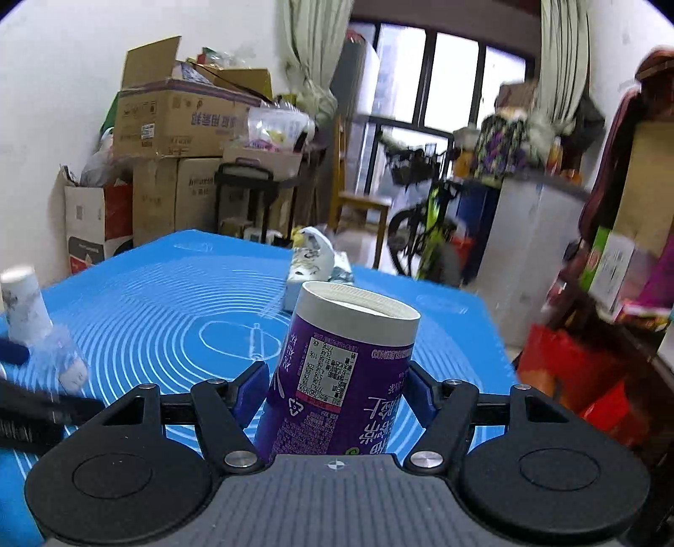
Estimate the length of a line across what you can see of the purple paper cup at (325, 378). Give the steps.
Real size ≈ 4.9 cm
Edges: (278, 364), (399, 400)
Size in the image = √((399 − 278)² + (400 − 364)²) = 126 px
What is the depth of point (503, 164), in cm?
161.6
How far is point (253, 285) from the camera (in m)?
0.470
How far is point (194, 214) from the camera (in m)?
0.892
